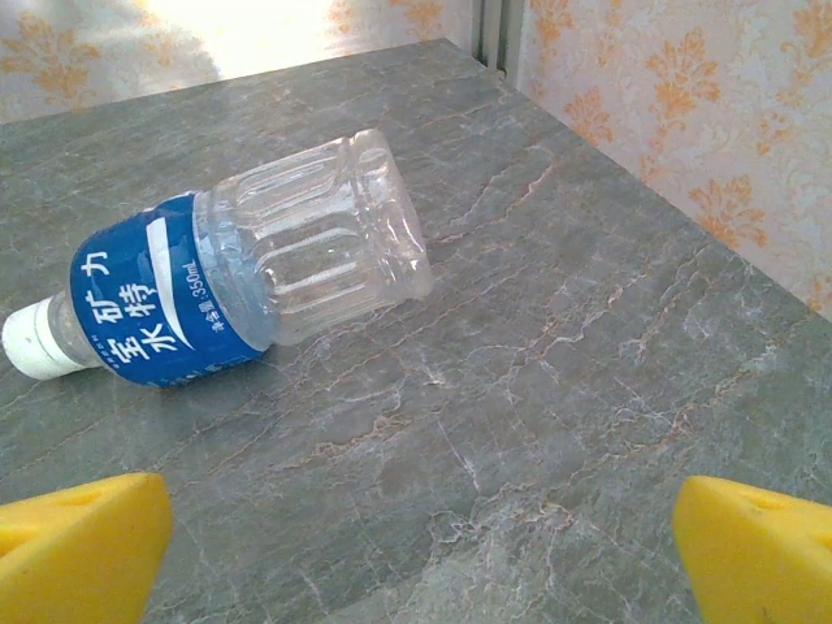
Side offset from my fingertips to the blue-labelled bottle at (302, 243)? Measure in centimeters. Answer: Left by 4.0 cm
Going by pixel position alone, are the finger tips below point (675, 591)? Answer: No
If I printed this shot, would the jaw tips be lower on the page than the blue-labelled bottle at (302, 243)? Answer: Yes
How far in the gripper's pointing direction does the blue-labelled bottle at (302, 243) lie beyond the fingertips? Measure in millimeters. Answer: 93 mm
